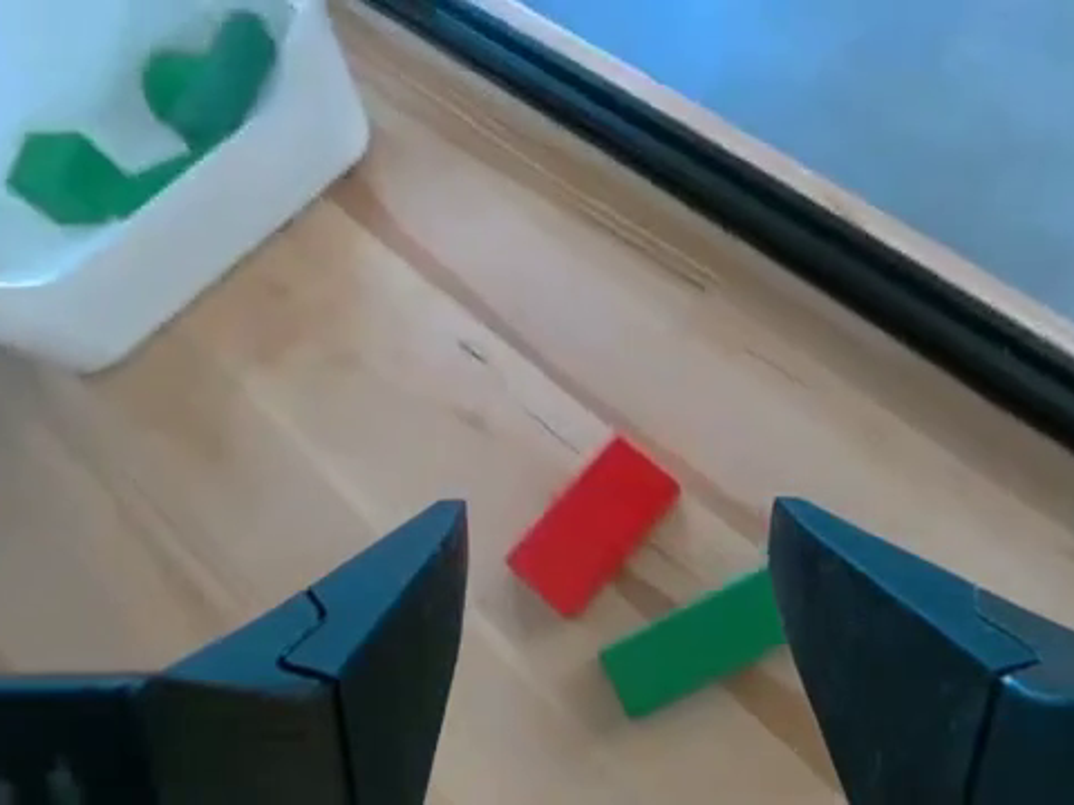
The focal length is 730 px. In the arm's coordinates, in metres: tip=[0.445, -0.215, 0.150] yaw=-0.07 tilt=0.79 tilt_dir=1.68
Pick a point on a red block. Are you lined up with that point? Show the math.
Red block: pixel (585, 535)
Spot straight below the gripper: (668, 633)
Error right in the picture ≈ -0.026 m
Error up in the picture ≈ 0.033 m
Picture right, in the arm's axes = (cos(yaw), sin(yaw)) = (cos(-0.07), sin(-0.07)) = (0.998, -0.070)
Picture up, in the arm's axes = (-sin(yaw), cos(yaw)) = (0.070, 0.998)
Move = error right * picture right + error up * picture up = -0.026 * (0.998, -0.070) + 0.033 * (0.070, 0.998) = (-0.024, 0.035) m
New position = tip + move = (0.445, -0.215) + (-0.024, 0.035) = (0.421, -0.180) m
Length of the move = sqrt((-0.024)^2 + 0.035^2) = 0.042 m
Lined up (within 0.02 m)? 0.042 >= 0.02, so no
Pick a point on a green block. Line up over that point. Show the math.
Green block: pixel (714, 636)
Spot straight below the gripper: (668, 633)
Error right in the picture ≈ 0.015 m
Error up in the picture ≈ -0.001 m
Picture right, in the arm's axes = (cos(yaw), sin(yaw)) = (cos(-0.07), sin(-0.07)) = (0.998, -0.070)
Picture up, in the arm's axes = (-sin(yaw), cos(yaw)) = (0.070, 0.998)
Move = error right * picture right + error up * picture up = 0.015 * (0.998, -0.070) + (-0.001) * (0.070, 0.998) = (0.015, -0.002) m
New position = tip + move = (0.445, -0.215) + (0.015, -0.002) = (0.460, -0.217) m
Length of the move = sqrt(0.015^2 + (-0.002)^2) = 0.015 m
Lined up already (within 0.02 m)? 0.015 < 0.02, so yes
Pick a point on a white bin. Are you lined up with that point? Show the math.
White bin: pixel (3, 68)
Spot straight below the gripper: (668, 633)
Error right in the picture ≈ -0.289 m
Error up in the picture ≈ 0.248 m
Picture right, in the arm's axes = (cos(yaw), sin(yaw)) = (cos(-0.07), sin(-0.07)) = (0.998, -0.070)
Picture up, in the arm's axes = (-sin(yaw), cos(yaw)) = (0.070, 0.998)
Move = error right * picture right + error up * picture up = -0.289 * (0.998, -0.070) + 0.248 * (0.070, 0.998) = (-0.271, 0.268) m
New position = tip + move = (0.445, -0.215) + (-0.271, 0.268) = (0.174, 0.053) m
Length of the move = sqrt((-0.271)^2 + 0.268^2) = 0.381 m
Lined up (within 0.02 m)? 0.381 >= 0.02, so no
